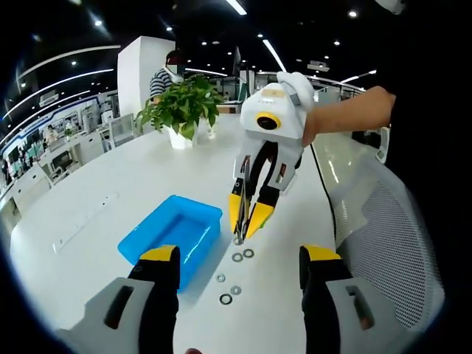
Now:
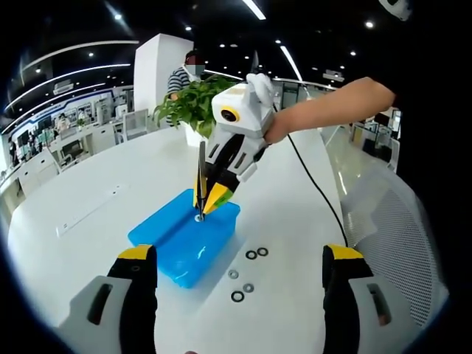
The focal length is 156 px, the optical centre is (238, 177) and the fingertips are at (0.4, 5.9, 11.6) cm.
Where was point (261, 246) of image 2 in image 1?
[247, 248]
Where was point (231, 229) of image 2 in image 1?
[216, 233]
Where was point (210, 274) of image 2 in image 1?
[198, 279]
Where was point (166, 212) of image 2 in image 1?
[153, 219]
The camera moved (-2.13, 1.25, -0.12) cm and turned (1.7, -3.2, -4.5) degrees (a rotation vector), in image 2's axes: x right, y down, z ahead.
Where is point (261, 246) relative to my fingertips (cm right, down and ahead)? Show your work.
Same point in image 1: (247, 248)
Lens distortion: too large to triangulate
Depth ≈ 25.5 cm
Right of the camera ≈ 4.0 cm
Down from the camera ≈ 12.3 cm
From the fingertips = (right, down, depth) - fingertips = (4.0, 12.3, 25.5) - (0.4, 5.9, 11.6) = (3.6, 6.4, 13.9) cm
If I closed now, would that point be between the fingertips? no
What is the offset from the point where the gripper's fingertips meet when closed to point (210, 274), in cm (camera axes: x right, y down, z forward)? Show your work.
Same point in image 1: (198, 279)
Lens distortion: too large to triangulate
Depth ≈ 20.2 cm
Right of the camera ≈ -4.3 cm
Down from the camera ≈ 14.9 cm
From the fingertips = (right, down, depth) - fingertips = (-4.3, 14.9, 20.2) - (0.4, 5.9, 11.6) = (-4.7, 9.0, 8.6) cm
If I closed now, would that point be between the fingertips? no
